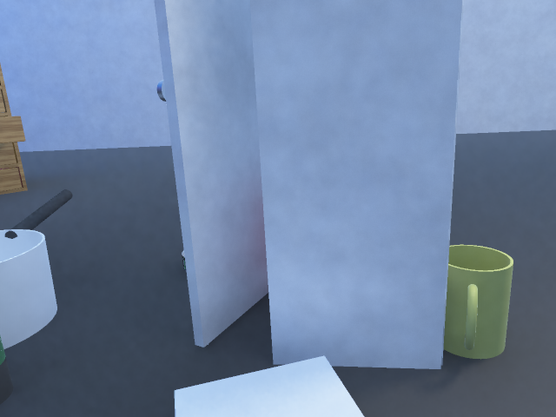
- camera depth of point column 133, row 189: 153.6 centimetres.
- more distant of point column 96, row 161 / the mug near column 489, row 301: Point column 96, row 161.
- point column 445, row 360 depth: 45.9 centimetres.
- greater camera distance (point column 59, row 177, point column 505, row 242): Point column 59, row 177.
